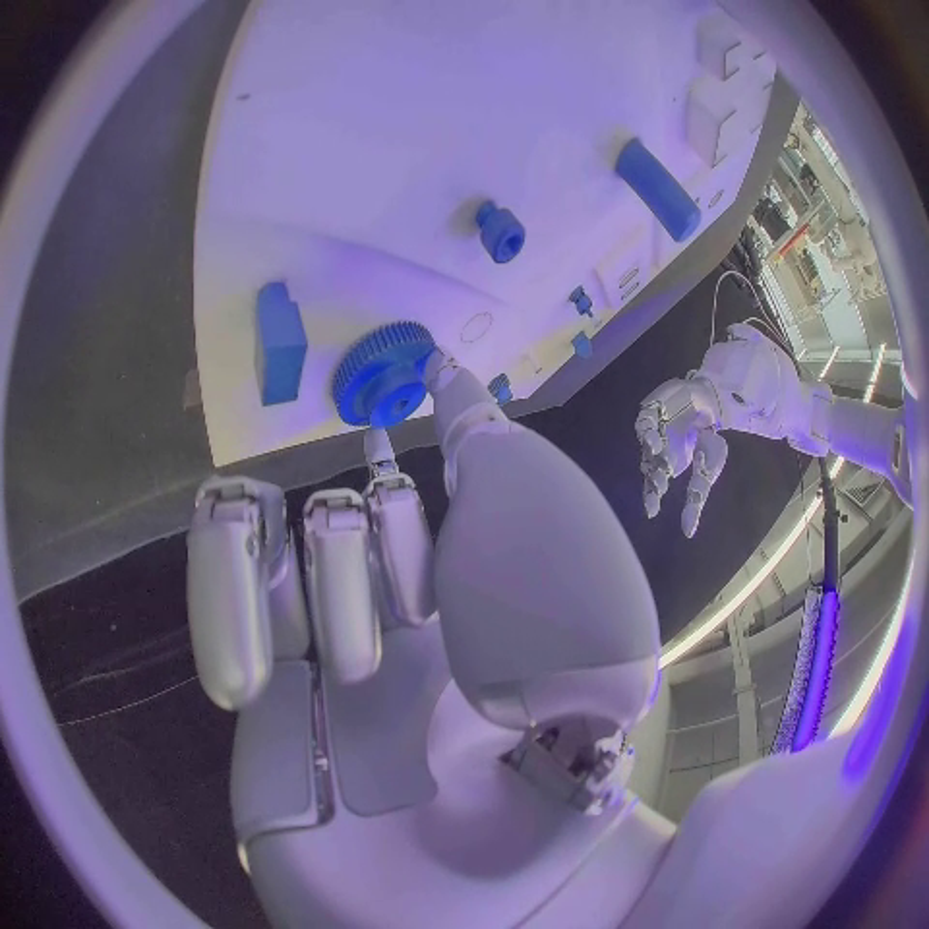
[request] How long is the blue block seen at (279, 328) from one end to the other? (in meters)
[reply] 0.031
[request] Which is nearer to us in this shot, the blue toothed gear seen at (378, 382) or the blue block seen at (279, 328)?
[reply] blue block
[request] Can you measure the blue block seen at (279, 328) to the blue toothed gear seen at (378, 382)? (in meters)
[reply] 0.062
